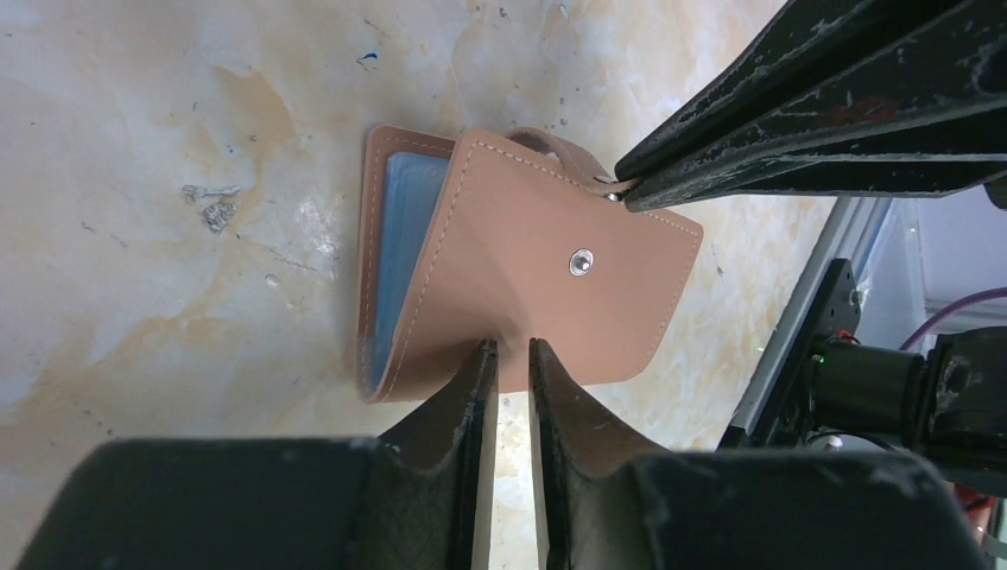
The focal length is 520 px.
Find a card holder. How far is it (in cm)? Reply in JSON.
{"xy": [508, 258], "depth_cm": 14.2}
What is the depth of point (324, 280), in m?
0.137
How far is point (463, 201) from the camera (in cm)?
12.9
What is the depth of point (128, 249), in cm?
10.9
